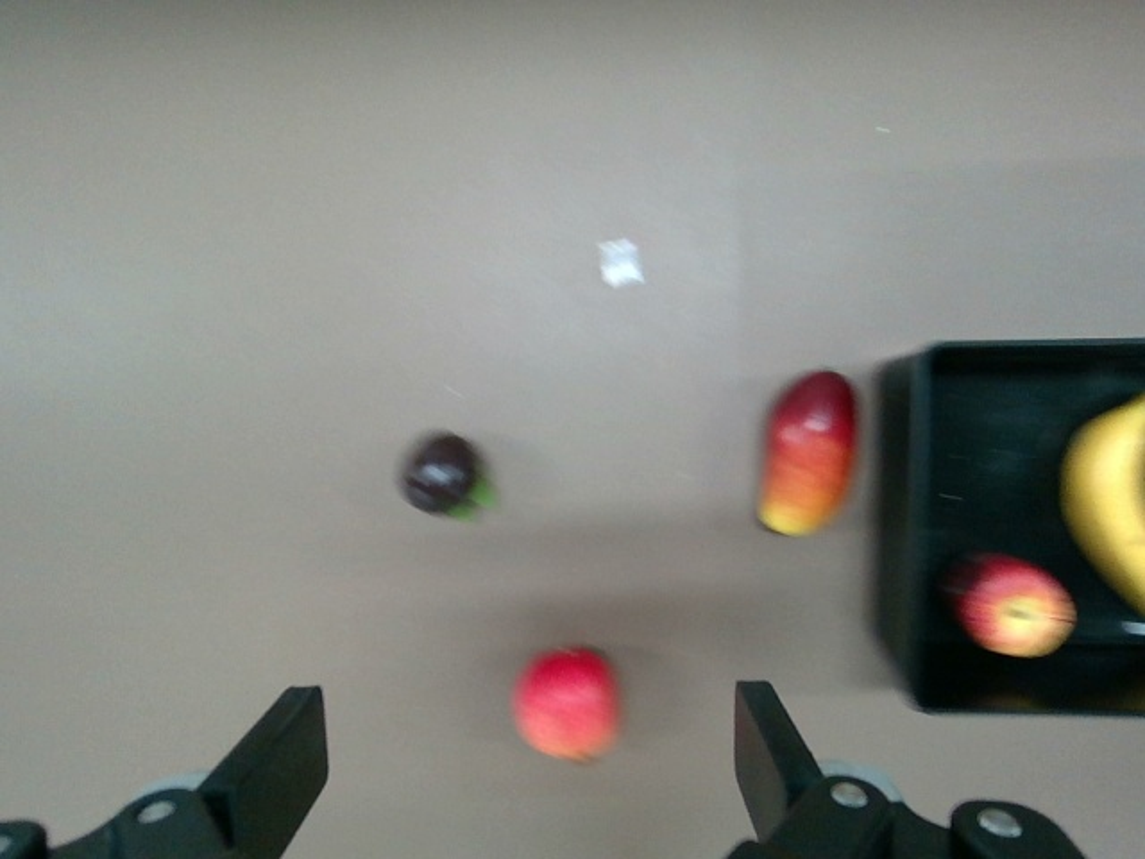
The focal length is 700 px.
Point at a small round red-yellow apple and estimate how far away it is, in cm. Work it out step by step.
Location: (566, 697)
Edge pixels: (567, 648), (567, 757)
Span in pixels = 757 − 648 = 109 px
True span ≈ 7.7 cm
Depth = focal length × true span ÷ span in pixels = 700 × 7.7 ÷ 109 = 49.4 cm
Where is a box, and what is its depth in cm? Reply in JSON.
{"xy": [979, 416], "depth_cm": 52.0}
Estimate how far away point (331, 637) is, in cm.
57.8
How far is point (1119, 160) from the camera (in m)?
0.494
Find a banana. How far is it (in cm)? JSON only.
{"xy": [1102, 466], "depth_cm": 49.0}
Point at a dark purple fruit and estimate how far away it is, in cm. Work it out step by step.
Location: (442, 469)
Edge pixels: (422, 509), (461, 438)
Span in pixels = √((461 − 422)² + (509 − 438)²) = 81 px
True span ≈ 5.8 cm
Depth = focal length × true span ÷ span in pixels = 700 × 5.8 ÷ 81 = 50.1 cm
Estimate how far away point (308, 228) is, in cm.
54.2
